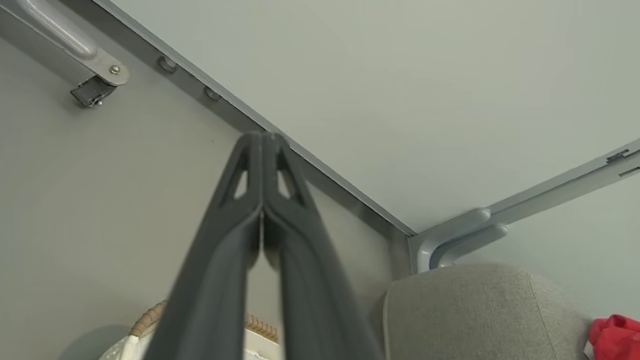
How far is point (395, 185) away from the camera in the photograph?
0.886 meters

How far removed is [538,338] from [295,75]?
0.492 m

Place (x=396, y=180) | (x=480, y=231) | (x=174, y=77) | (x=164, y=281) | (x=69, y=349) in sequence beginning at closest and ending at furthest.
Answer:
(x=69, y=349), (x=164, y=281), (x=174, y=77), (x=396, y=180), (x=480, y=231)

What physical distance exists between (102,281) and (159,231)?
4.40 inches

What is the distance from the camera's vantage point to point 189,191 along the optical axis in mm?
657

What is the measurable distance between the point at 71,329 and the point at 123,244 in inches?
4.82

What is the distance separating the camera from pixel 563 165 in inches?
32.51

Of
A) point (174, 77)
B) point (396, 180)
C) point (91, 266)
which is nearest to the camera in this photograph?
point (91, 266)

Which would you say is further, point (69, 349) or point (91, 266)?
point (91, 266)

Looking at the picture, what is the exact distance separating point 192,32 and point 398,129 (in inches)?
15.92

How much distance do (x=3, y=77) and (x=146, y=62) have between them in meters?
0.255

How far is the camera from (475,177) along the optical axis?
0.856 m

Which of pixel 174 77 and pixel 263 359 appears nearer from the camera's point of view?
pixel 263 359

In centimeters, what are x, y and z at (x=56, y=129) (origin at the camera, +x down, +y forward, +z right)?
(-6.8, 52.0, -36.6)

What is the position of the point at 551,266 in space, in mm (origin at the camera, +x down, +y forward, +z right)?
(194, 1059, 528)

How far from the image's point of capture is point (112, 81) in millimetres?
541

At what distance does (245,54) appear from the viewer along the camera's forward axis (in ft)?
2.153

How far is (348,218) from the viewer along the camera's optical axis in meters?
0.966

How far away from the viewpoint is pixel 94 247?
1.646 feet

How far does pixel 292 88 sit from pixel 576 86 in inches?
17.72

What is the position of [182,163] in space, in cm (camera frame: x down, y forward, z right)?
(-2.6, 67.0, -22.9)

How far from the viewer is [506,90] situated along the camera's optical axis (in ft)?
2.305

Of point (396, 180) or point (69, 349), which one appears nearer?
point (69, 349)
